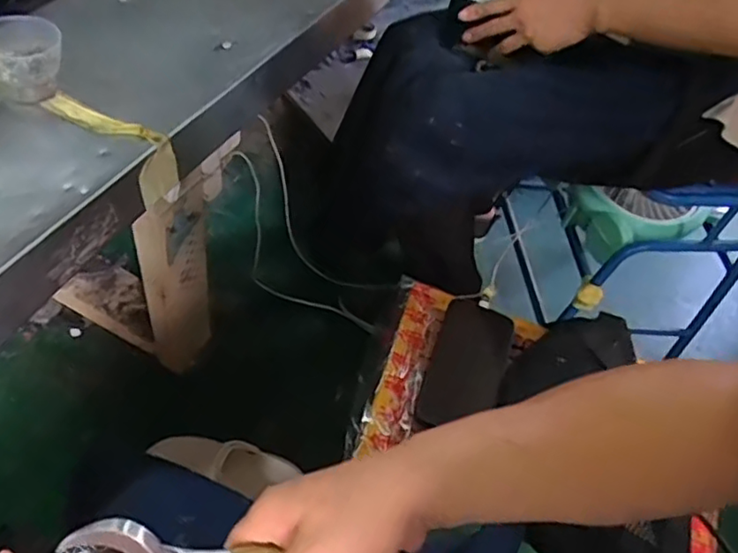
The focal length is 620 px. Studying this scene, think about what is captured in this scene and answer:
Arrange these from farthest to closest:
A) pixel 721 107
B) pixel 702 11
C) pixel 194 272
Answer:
pixel 194 272
pixel 721 107
pixel 702 11

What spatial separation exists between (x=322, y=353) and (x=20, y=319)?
71.3 cm

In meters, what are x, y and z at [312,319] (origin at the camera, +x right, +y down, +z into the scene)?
(-0.107, 0.080, 1.155)

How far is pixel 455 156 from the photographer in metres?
0.87

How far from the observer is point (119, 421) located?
102.5cm

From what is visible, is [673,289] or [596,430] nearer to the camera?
[596,430]

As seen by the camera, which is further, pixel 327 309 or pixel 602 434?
pixel 327 309

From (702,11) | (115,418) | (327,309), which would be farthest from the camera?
(327,309)

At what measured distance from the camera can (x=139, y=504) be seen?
49.8 centimetres

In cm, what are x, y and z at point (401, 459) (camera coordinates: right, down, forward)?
(1.7, 10.0, 34.6)

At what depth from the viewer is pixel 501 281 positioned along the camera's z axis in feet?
4.47

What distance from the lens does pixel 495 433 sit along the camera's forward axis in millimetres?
362

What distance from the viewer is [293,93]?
145.2cm

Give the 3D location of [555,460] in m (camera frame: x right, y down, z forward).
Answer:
(0.109, 0.108, 0.373)

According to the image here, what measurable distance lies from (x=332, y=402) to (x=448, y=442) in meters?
0.73

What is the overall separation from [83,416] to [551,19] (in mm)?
923

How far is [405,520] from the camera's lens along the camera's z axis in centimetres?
34.0

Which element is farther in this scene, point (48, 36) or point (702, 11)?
point (702, 11)

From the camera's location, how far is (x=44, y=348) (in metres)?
1.10

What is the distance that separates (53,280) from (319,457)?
2.305 ft

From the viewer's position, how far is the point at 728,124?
2.433ft

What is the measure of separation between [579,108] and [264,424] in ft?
2.29

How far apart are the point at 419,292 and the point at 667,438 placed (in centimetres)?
40.1
